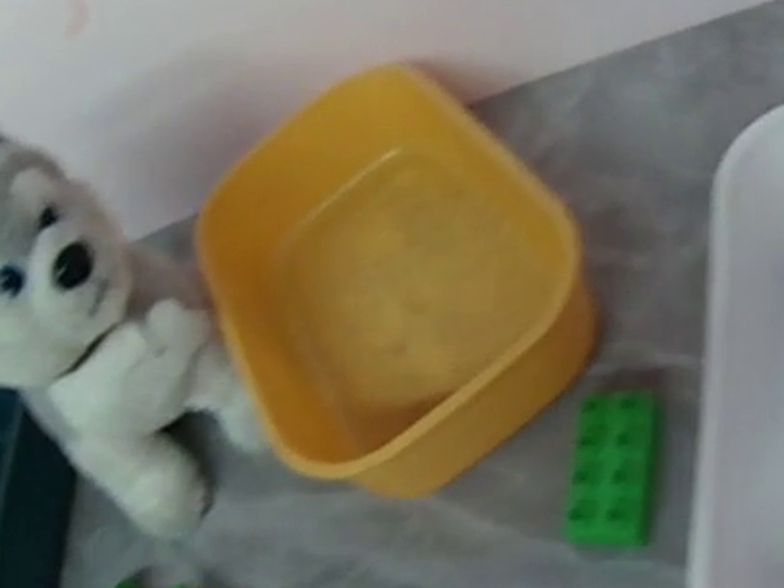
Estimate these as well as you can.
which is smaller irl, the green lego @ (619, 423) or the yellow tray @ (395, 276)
The green lego
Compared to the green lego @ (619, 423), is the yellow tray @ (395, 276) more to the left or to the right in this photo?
Left
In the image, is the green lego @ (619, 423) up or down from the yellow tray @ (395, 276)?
Down
